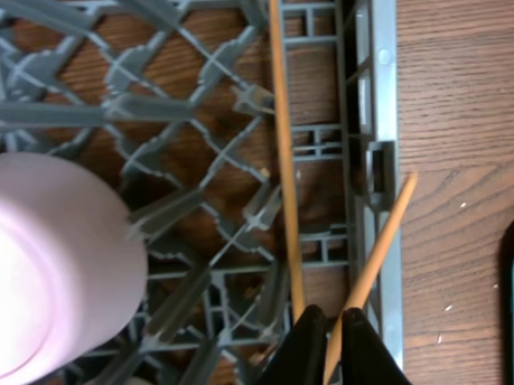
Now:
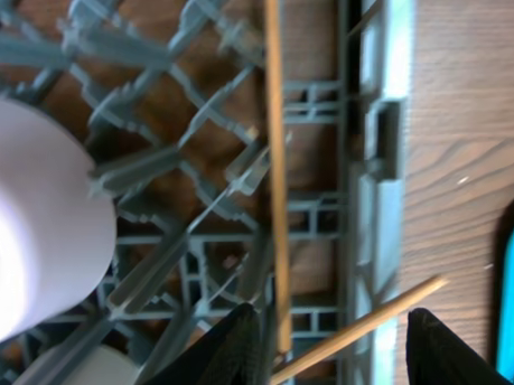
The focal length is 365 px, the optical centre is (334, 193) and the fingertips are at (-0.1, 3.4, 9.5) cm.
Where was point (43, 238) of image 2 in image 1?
[88, 278]
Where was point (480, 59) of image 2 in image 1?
[469, 93]
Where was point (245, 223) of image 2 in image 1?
[263, 255]
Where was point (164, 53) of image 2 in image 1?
[185, 107]
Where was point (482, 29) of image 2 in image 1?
[469, 65]
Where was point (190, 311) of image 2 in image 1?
[215, 341]
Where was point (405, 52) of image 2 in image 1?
[393, 97]
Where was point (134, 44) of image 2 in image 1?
[162, 105]
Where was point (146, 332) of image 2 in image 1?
[173, 364]
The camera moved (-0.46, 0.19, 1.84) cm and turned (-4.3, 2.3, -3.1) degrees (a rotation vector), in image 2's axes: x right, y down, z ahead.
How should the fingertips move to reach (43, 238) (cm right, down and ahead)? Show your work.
In image 1: (88, 278)
Lens distortion: small
Corrected for the turn = (88, 278) rotated by (4.3, -2.3, 3.1) degrees = (66, 238)
Parallax in x = 66 − 43 = 23 px
Pixels from centre = 66 − 334 = -268 px
Depth = (focal length × move right − pixels from centre × move ahead) / parallax = (365 × (-0.46) − (-268) × 1.84) / 23 = (-167.9 − (-493.12)) / 23 = 325.22 / 23 = 14.1 cm
Right of the camera ≈ -11.4 cm
Down from the camera ≈ 1.8 cm
Offset = (right, down, depth) − fingertips = (-11.4, 1.8, 14.1) − (-0.1, 3.4, 9.5) = (-11.3, -1.6, 4.6) cm
Would closing now pinch that exact spot? no
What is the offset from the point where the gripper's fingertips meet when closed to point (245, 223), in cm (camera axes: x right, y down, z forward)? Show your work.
In image 1: (263, 255)
Lens distortion: small
Corrected for the turn = (263, 255) rotated by (4.3, -2.3, 3.1) degrees = (246, 223)
Parallax in x = 246 − 245 = 1 px, too small to triangulate
Depth by eye ≈ 22.9 cm
Right of the camera = (x − centre x) × depth / focal length = (245 − 334) × 22.9 / 365 = -5.6 cm
Down from the camera = (y − centre y) × depth / focal length = (223 − 193) × 22.9 / 365 = 1.9 cm
Offset = (right, down, depth) − fingertips = (-5.6, 1.9, 22.9) − (-0.1, 3.4, 9.5) = (-5.5, -1.5, 13.4) cm
Would closing now pinch that exact spot? no
